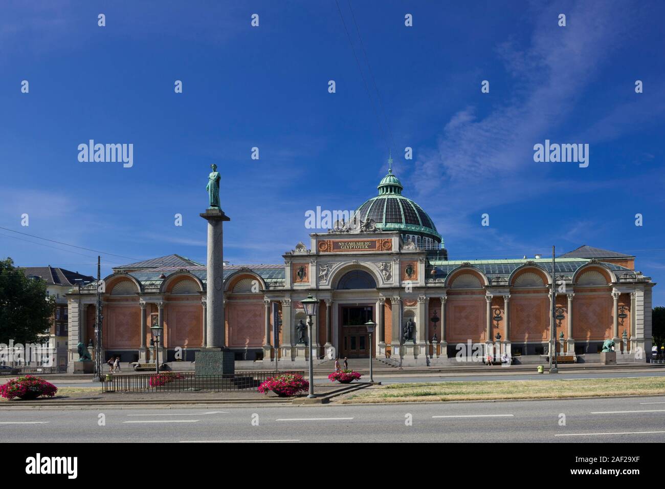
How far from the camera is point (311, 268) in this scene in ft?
222

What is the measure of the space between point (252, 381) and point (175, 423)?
14.0 m

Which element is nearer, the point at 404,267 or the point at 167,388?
the point at 167,388

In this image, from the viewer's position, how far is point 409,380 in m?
39.6

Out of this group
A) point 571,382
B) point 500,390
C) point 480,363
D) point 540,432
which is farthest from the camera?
point 480,363

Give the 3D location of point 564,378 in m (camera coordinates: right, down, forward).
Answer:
(14.20, 8.18, 36.69)

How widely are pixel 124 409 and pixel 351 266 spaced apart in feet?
151

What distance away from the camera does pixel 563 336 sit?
6425 cm

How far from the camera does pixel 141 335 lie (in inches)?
2712

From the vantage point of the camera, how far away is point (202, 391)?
28062mm

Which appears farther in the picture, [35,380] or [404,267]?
[404,267]

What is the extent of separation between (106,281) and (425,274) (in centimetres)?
3699

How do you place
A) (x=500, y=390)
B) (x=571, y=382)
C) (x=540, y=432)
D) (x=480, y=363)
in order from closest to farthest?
1. (x=540, y=432)
2. (x=500, y=390)
3. (x=571, y=382)
4. (x=480, y=363)

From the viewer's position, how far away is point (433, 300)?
6706cm

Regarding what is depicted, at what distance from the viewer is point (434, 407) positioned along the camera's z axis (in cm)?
2050

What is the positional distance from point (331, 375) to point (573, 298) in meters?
39.4

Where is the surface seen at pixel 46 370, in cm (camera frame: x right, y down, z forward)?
(-2827, 1250, 5928)

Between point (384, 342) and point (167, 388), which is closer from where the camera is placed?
point (167, 388)

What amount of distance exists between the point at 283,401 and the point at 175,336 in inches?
1958

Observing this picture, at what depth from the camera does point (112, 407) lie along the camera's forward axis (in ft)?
76.4

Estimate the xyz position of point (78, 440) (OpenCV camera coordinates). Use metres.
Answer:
(-6.22, 4.79, 14.66)

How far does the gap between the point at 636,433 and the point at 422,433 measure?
477cm

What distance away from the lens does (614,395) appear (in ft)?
75.4
